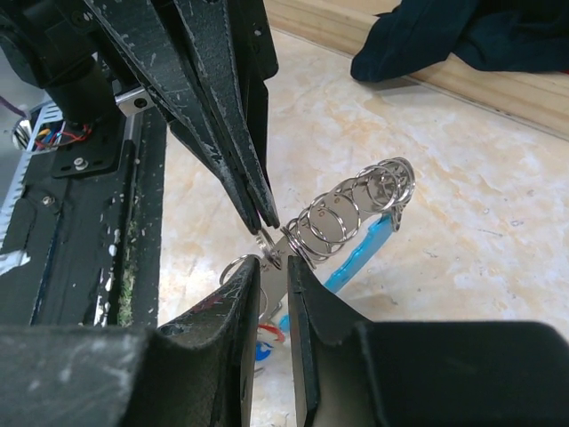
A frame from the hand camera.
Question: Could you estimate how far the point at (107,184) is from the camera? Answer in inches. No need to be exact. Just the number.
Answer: 14

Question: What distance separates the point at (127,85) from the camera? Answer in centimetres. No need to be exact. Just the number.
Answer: 16

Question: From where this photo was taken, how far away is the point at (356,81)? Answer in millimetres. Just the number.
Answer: 418

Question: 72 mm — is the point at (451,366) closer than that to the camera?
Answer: yep

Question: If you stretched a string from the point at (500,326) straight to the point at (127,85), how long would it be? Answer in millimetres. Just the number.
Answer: 174

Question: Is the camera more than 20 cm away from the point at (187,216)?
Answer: yep

